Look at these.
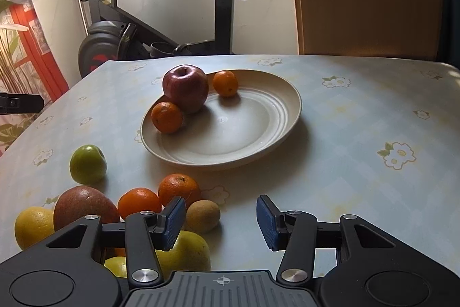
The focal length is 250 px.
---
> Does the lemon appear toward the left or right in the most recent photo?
left
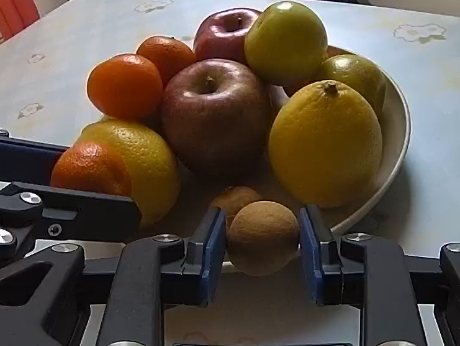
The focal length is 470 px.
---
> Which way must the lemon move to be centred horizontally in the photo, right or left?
left
